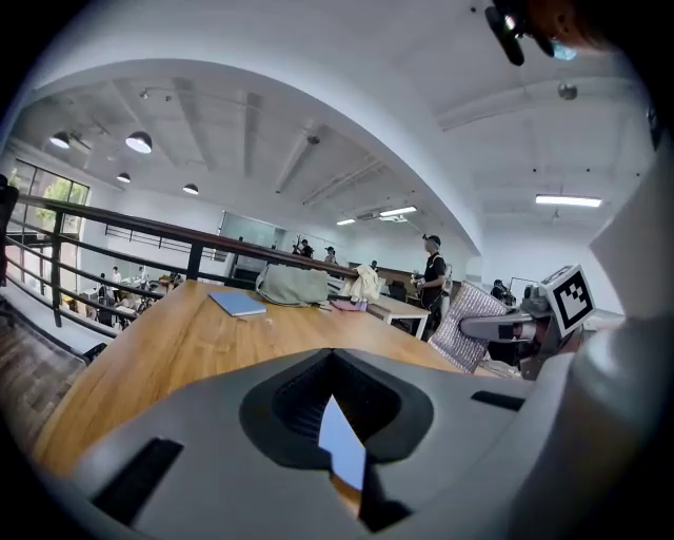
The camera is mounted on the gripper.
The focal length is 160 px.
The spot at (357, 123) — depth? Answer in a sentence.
Along the camera's viewing axis, the spot at (357, 123) is 1000 millimeters out.
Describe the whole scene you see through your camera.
A wide fisheye view shows a bright indoor space with white walls, a beamed ceiling and hanging lamps. A wooden table with a few items on it stretches out in front of the gripper, beside a dark railing that overlooks a lower area. Several people are in the background, including one in dark clothes and a cap, and a device with a black-and-white square marker is at the right.
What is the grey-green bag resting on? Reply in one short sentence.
The grey-green bag is resting on the wooden table.
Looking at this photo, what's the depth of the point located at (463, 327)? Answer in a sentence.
The z-distance from the camera to the point located at (463, 327) is 185 millimeters.
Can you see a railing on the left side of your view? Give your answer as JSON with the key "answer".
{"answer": "yes"}
